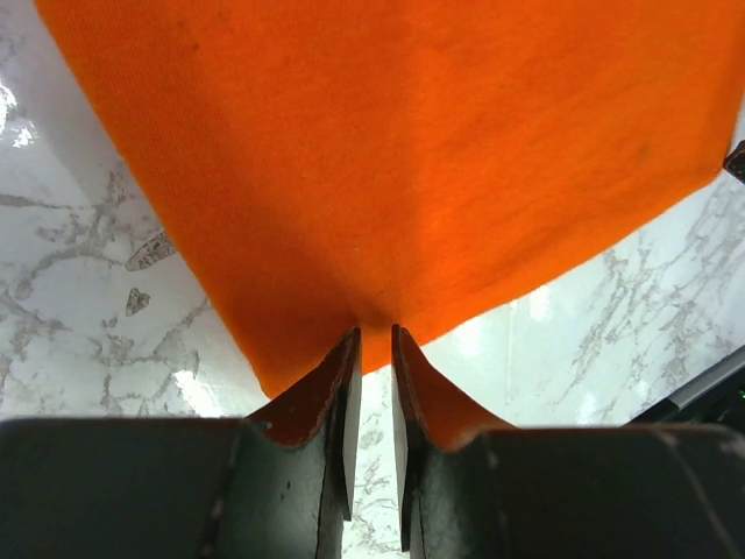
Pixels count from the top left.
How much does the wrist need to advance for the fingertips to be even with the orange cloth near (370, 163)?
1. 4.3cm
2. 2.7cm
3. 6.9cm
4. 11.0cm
2
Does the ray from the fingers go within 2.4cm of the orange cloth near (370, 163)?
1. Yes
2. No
2
